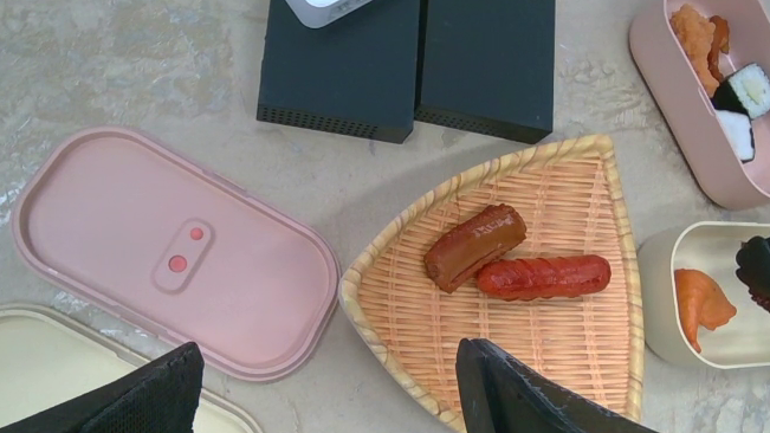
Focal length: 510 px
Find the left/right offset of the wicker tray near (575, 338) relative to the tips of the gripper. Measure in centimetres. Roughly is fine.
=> right 15 cm
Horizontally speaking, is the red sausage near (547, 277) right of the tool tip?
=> yep
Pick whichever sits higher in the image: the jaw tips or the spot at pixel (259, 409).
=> the jaw tips
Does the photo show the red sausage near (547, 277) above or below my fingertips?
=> above
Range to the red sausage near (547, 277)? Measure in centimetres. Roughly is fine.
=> around 33 cm
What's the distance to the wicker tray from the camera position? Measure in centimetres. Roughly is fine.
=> around 35 cm
